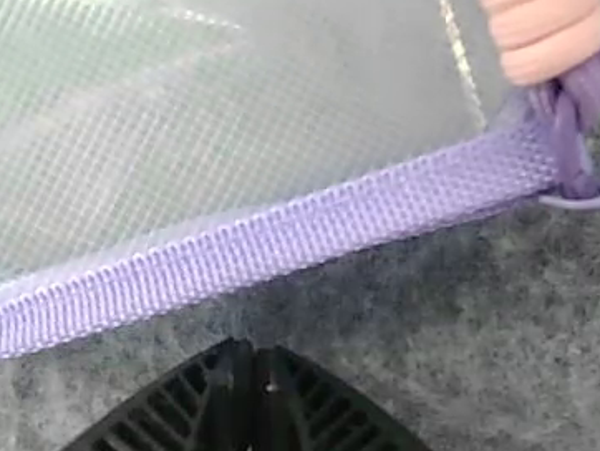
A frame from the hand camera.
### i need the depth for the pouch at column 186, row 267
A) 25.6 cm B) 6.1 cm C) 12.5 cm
C

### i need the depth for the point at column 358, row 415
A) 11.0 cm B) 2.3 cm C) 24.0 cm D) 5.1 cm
A

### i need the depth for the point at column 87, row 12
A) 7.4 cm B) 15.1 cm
B

